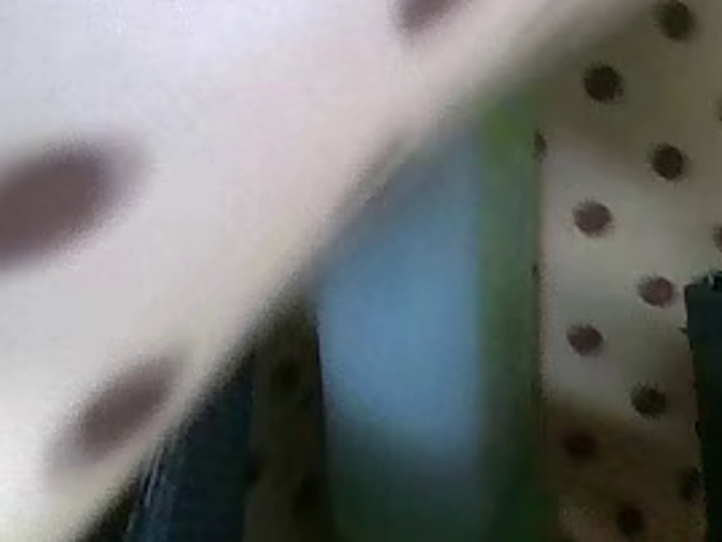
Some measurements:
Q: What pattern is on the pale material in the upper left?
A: It has dark, rounded spots spaced apart on a pale background.
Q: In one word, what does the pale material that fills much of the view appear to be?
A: Fabric
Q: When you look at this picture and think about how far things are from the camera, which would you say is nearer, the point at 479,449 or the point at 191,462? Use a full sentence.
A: When the point at 479,449 and the point at 191,462 are compared by distance to the camera, the closer is the point at 191,462.
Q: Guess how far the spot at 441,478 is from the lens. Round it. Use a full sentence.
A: The spot at 441,478 is at a depth of 11 centimetres.
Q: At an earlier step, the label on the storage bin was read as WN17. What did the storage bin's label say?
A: It said WN17.
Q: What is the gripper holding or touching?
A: No gripper fingers can be made out in this view, so it isn't clear whether anything is being held.
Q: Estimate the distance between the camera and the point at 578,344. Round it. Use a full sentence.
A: The distance from the camera to the point at 578,344 is 12 centimetres.
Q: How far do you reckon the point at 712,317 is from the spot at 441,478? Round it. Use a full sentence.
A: Measured in 3D, the distance from the point at 712,317 to the spot at 441,478 is 3 centimetres.
